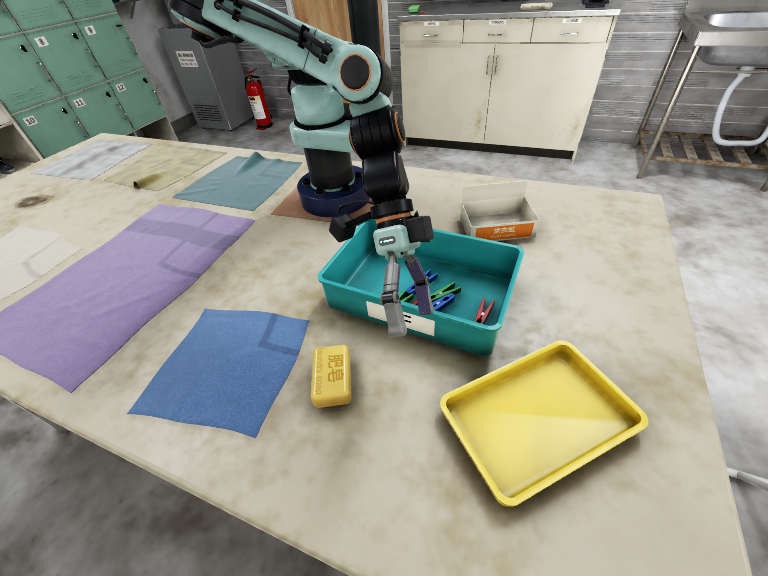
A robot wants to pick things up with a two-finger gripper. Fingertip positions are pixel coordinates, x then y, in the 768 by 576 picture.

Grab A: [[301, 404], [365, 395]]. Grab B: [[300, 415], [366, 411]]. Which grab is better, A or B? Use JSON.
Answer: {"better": "A", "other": "slips"}

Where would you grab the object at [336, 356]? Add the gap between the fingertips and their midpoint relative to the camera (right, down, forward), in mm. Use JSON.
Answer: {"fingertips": [[307, 382], [358, 375]], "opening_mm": 72, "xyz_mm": [-71, 128, 508]}

